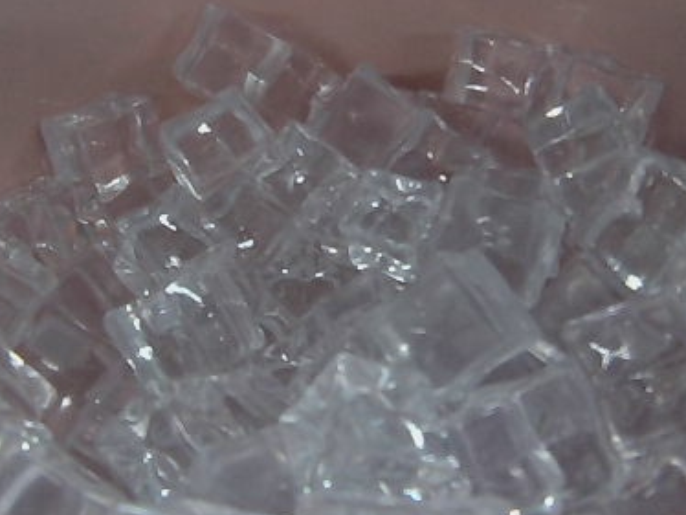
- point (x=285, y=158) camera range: 21 centimeters
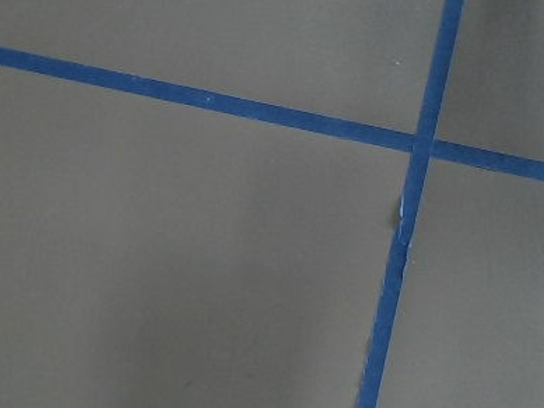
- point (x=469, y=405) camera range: 32 centimeters
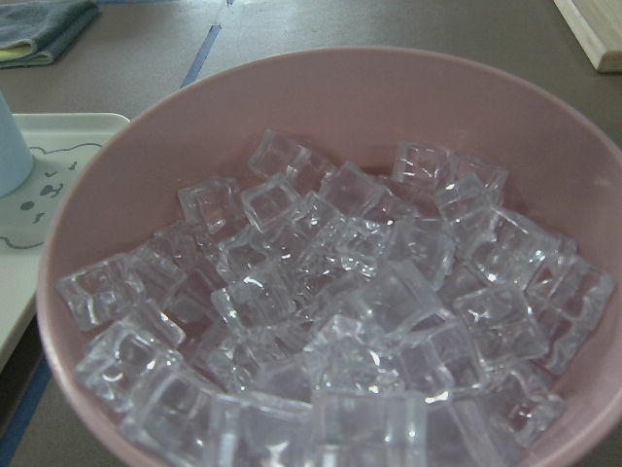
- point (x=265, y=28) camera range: 46 centimeters
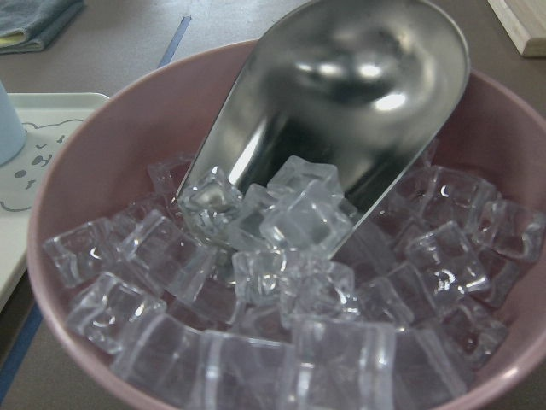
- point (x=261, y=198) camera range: 15 centimeters
